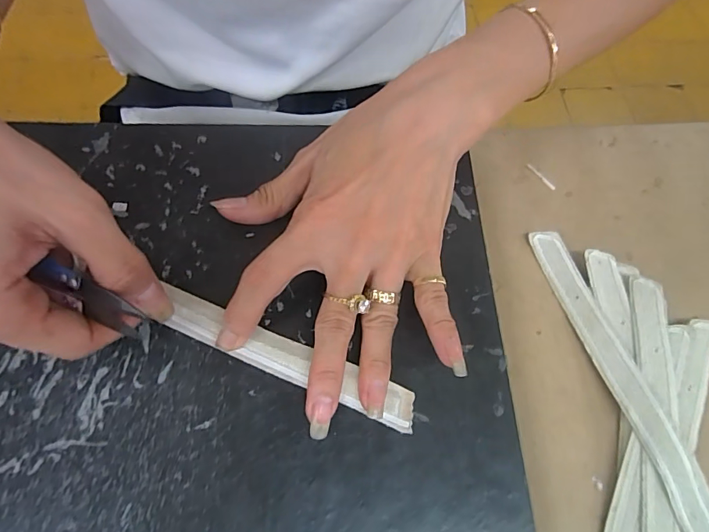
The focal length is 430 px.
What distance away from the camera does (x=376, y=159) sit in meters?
0.200

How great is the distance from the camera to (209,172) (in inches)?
10.08

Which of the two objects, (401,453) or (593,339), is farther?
(593,339)

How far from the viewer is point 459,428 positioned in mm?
200

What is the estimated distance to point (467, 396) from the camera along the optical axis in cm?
20.5

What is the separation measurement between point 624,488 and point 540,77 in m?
0.213

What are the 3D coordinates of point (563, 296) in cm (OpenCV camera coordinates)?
(12.2, 1.8, 24.7)

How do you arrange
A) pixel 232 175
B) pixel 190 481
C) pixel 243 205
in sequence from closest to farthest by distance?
pixel 190 481 < pixel 243 205 < pixel 232 175

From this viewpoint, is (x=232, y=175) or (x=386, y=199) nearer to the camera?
(x=386, y=199)

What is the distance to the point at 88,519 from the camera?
18.6cm

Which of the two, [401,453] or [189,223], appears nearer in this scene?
[401,453]

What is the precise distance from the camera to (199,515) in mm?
186

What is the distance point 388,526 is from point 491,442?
0.058 m

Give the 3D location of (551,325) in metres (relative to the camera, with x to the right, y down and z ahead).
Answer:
(0.112, 0.034, 0.241)

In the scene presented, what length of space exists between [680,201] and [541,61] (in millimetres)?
144

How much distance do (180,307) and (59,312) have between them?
4.9cm

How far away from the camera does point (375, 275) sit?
205 mm

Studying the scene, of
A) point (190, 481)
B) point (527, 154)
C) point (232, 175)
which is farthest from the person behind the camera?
point (527, 154)

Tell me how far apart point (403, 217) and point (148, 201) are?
14.6 cm

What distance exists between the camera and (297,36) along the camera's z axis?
24.1 cm

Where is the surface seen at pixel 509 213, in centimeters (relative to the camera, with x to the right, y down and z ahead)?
(9.8, -3.3, 26.9)

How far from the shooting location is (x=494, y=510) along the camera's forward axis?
0.185m

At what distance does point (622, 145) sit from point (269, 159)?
24.2cm
